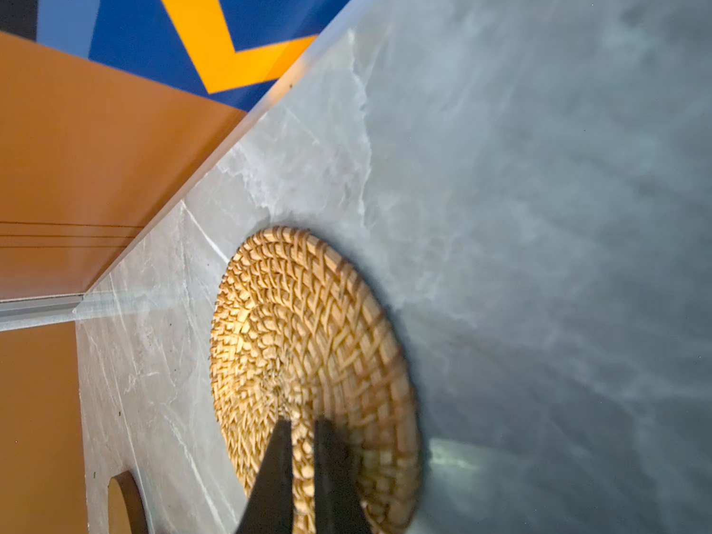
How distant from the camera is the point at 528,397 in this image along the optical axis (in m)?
0.070

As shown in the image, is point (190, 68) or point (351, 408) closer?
point (351, 408)

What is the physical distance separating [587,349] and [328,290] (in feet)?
0.191

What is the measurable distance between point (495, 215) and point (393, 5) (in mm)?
58

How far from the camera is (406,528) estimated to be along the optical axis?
0.086 metres

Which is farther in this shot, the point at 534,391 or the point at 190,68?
the point at 190,68

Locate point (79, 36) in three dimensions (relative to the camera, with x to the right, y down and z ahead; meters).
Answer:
(-0.100, -0.079, 0.100)

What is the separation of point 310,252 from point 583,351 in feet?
0.224

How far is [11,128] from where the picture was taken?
0.128 m

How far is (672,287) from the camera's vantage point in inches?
2.25

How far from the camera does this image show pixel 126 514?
0.817ft

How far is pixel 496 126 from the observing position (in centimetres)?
7.1

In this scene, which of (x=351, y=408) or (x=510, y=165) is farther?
(x=351, y=408)

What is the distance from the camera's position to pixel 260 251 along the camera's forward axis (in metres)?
0.117

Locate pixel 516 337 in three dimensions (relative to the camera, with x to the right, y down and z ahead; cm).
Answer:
(3.1, 1.3, 7.1)

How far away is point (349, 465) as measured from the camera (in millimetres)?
93

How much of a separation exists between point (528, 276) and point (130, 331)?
0.305 meters

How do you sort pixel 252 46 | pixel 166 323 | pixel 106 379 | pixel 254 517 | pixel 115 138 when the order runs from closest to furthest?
pixel 254 517 → pixel 252 46 → pixel 115 138 → pixel 166 323 → pixel 106 379

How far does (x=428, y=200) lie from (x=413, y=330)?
0.031 m

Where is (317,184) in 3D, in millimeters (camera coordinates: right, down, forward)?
(-13, -26, 104)

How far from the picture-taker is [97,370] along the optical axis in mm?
365

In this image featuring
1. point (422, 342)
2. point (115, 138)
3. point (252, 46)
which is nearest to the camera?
point (422, 342)

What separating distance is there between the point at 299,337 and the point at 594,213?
0.079m
